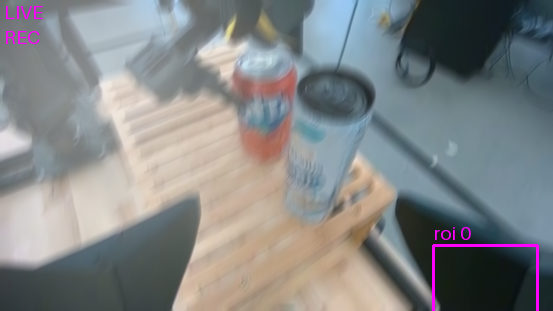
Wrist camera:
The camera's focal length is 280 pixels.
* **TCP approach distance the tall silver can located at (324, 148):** 9.5 centimetres
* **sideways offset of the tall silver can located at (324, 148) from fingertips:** 2.6 centimetres to the right
